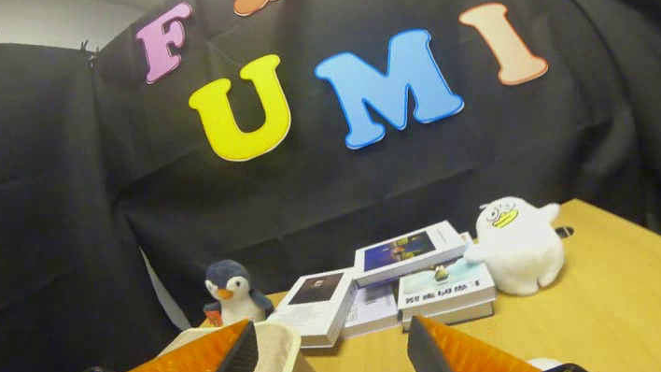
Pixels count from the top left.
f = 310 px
Can you tell how far point <375, 284> is from the camera?

About 59.9 cm from the camera.

camera to point <314, 46> distance pls

Estimated at 83.7 cm.

checking depth order, point <315, 341> or point <106, 157> nearer the camera?

It looks like point <315, 341> is nearer.

From this vantage point, how far off is point <221, 188>?

It's about 98.1 cm away.

I'd like the distance from the camera to point <237, 10>.

86.0 cm or so.

